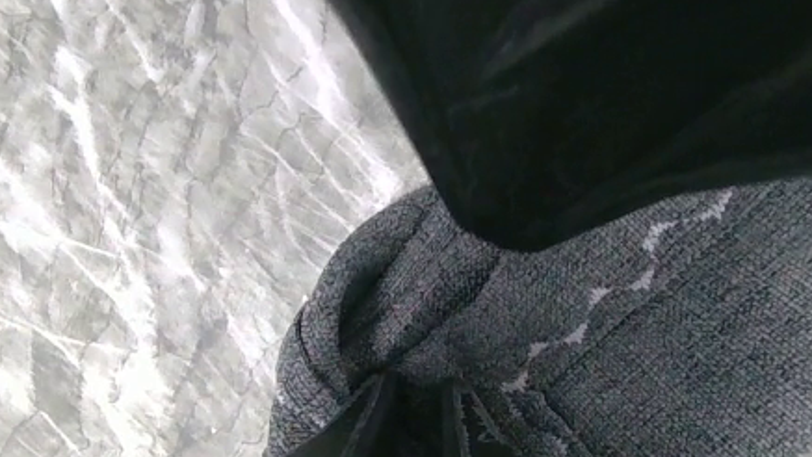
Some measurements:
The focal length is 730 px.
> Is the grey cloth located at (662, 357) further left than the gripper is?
no
